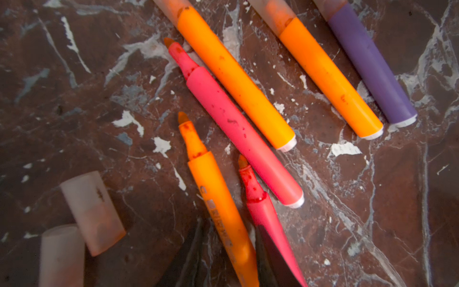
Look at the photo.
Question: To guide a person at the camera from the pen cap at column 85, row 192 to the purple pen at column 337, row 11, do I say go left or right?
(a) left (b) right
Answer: (b)

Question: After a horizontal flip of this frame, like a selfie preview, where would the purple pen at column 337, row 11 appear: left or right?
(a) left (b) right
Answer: (a)

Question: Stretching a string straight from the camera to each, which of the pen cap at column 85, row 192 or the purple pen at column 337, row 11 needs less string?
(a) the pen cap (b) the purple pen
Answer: (a)

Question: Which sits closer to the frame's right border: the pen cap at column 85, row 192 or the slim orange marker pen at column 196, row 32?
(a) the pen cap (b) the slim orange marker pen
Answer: (b)

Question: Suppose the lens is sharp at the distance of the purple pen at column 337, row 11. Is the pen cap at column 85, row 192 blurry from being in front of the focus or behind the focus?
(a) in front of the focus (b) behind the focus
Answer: (a)

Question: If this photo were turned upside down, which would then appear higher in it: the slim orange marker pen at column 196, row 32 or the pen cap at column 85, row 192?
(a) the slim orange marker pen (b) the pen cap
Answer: (b)

